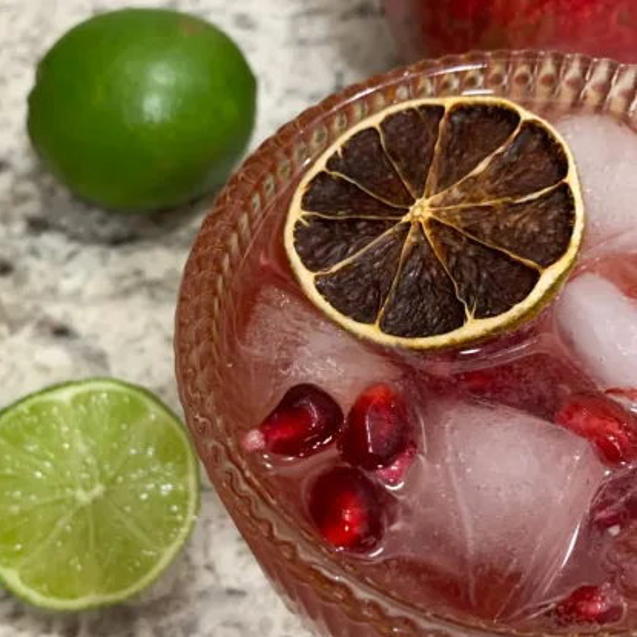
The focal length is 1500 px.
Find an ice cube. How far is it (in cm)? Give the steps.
Position in the image: (496, 504)
Opposite edges: (491, 617), (501, 409)
Apparent size = sqrt((501 - 491)^2 + (617 - 409)^2) = 208 px
True size: about 3.5 cm
Depth = focal length * true size / apparent size = 1500 * 3.5 / 208 = 25.2 cm
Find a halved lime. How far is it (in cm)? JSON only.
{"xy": [80, 493], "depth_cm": 31.0}
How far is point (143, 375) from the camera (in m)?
0.34
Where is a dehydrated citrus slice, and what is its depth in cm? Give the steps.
Position in the image: (436, 223)
Opposite edges: (292, 263), (577, 180)
Apparent size = sqrt((577 - 292)^2 + (263 - 180)^2) = 297 px
True size: about 5.3 cm
Depth = focal length * true size / apparent size = 1500 * 5.3 / 297 = 26.8 cm
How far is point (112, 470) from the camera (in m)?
0.31
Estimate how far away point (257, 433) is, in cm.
25.6
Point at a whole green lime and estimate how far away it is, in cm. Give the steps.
Position in the image: (141, 108)
Opposite edges: (28, 122), (255, 95)
Apparent size = sqrt((255 - 28)^2 + (122 - 95)^2) = 229 px
True size: about 5.1 cm
Depth = focal length * true size / apparent size = 1500 * 5.1 / 229 = 33.4 cm
